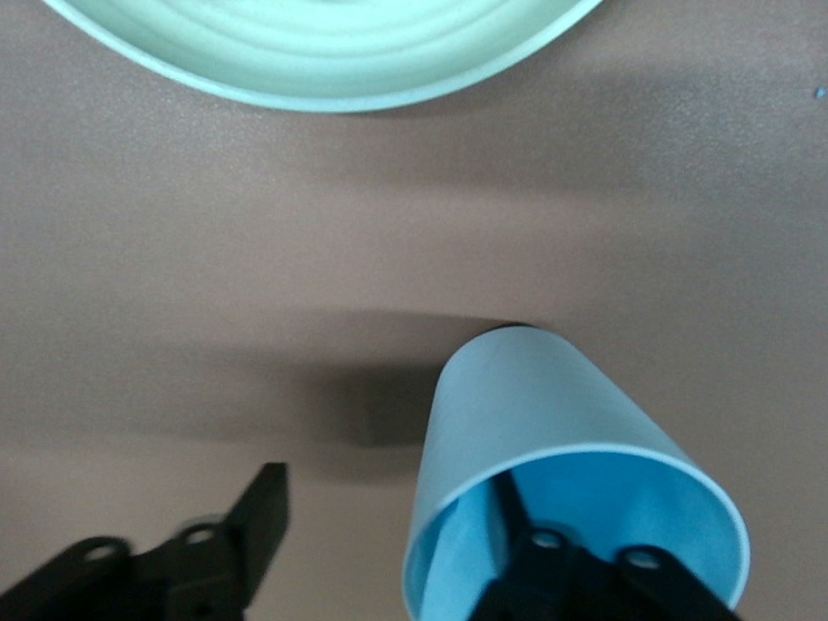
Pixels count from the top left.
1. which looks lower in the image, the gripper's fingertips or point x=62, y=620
Point x=62, y=620
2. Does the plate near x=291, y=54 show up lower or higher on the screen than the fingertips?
Higher
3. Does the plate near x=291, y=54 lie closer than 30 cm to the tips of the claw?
Yes
